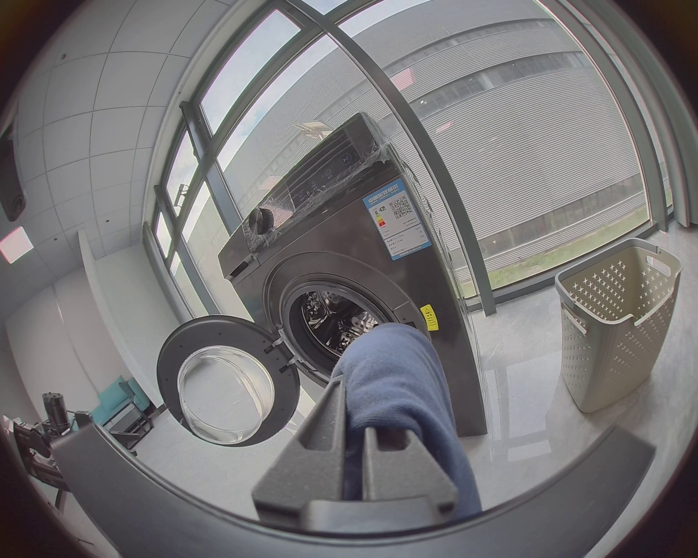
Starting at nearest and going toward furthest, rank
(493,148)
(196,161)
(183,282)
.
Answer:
(493,148) → (196,161) → (183,282)

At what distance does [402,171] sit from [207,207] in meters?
2.169

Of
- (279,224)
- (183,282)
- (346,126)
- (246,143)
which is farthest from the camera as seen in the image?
(183,282)

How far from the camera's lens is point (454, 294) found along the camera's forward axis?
0.281 meters

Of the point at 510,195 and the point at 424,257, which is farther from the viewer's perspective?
the point at 510,195

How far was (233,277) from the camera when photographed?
1.731ft

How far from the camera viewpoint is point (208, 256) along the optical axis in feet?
6.379

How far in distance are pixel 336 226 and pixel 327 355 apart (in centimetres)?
42.4

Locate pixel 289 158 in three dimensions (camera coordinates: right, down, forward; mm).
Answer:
(-408, -813, 1117)

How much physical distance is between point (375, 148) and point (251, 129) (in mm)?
1558

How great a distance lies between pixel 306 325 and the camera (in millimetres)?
582

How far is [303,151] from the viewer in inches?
41.65

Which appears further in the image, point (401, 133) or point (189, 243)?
point (189, 243)

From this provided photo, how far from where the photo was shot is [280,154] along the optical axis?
112.9cm

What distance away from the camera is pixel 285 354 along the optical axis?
532mm

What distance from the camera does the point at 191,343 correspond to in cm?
41.5

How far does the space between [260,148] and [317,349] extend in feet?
4.801

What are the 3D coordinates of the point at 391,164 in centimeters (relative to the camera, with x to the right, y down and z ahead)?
(6.1, -16.5, 24.4)

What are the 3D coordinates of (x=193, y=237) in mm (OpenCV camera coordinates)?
(-2013, -530, 1971)

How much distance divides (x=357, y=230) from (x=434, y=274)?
0.142 meters

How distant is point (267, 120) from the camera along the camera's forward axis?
105.3cm

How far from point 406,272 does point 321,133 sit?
3.703 feet
